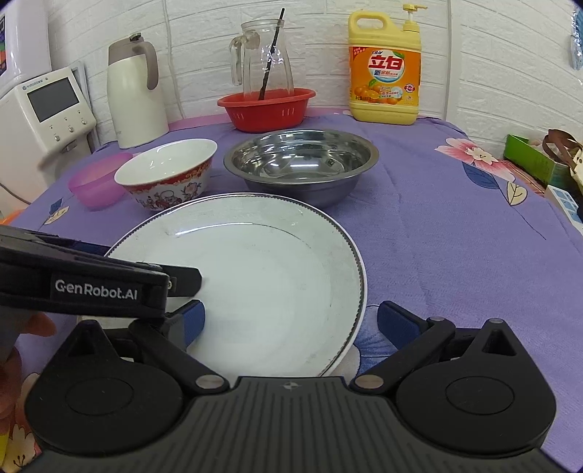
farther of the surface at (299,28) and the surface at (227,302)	The surface at (299,28).
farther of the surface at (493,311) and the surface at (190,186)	The surface at (190,186).
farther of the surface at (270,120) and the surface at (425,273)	The surface at (270,120).
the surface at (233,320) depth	0.141 m.
